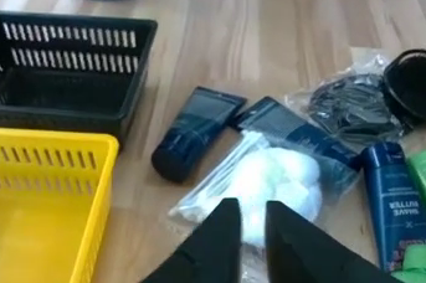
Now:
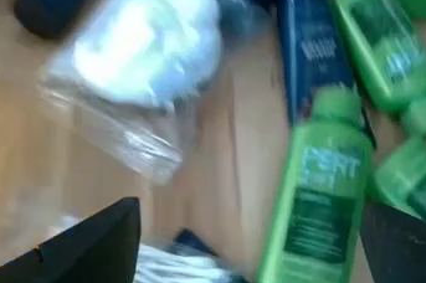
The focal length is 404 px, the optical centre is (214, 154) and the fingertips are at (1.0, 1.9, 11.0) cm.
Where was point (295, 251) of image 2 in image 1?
out of view
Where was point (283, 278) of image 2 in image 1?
out of view
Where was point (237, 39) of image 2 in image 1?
[333, 194]
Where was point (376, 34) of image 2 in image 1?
out of view
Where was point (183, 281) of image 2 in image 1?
out of view
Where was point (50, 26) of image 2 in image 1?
[180, 174]
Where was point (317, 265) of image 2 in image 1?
out of view
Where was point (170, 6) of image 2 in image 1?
[281, 166]
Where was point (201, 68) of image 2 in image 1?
[307, 218]
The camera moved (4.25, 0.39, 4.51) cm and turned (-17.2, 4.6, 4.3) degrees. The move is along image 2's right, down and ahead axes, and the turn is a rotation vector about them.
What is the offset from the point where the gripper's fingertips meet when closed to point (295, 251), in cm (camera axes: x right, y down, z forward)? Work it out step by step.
Same point in image 1: out of view, so can't triangulate
Estimated depth ≈ 16.6 cm
Right of the camera = (x - centre x) × depth / focal length = (295 - 214) × 16.6 / 404 = 3.3 cm
Down from the camera = (y - centre y) × depth / focal length = (251 - 154) × 16.6 / 404 = 4.0 cm
From the fingertips = (right, down, depth) - fingertips = (3.3, 4.0, 16.6) - (1.0, 1.9, 11.0) = (2.3, 2.1, 5.6) cm
Between the fingers? no
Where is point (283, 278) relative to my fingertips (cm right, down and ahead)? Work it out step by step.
Same point in image 1: out of view, so can't triangulate
Estimated depth ≈ 16.3 cm
Right of the camera = (x - centre x) × depth / focal length = (283 - 214) × 16.3 / 404 = 2.8 cm
Down from the camera = (y - centre y) × depth / focal length = (278 - 154) × 16.3 / 404 = 5.0 cm
From the fingertips = (right, down, depth) - fingertips = (2.8, 5.0, 16.3) - (1.0, 1.9, 11.0) = (1.8, 3.1, 5.3) cm
Between the fingers? no
